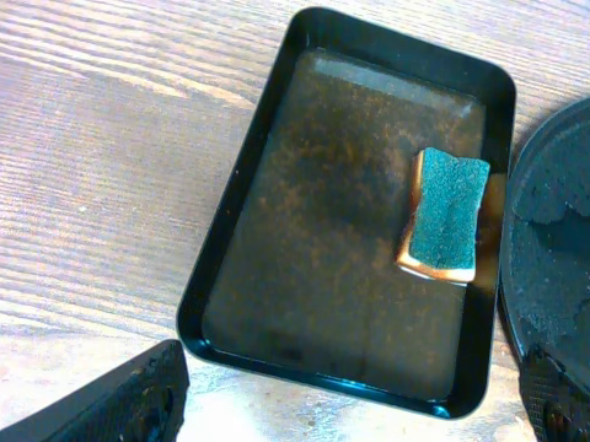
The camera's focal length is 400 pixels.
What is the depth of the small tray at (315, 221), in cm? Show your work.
True size: about 26.5 cm
Edge pixels: (322, 387), (413, 38)
Size in pixels = sqrt((413 - 322)^2 + (387 - 38)^2) = 361 px
Depth = focal length * true size / size in pixels = 400 * 26.5 / 361 = 29.4 cm
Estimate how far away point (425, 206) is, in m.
0.283
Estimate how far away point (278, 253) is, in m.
0.279
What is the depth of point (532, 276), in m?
0.308
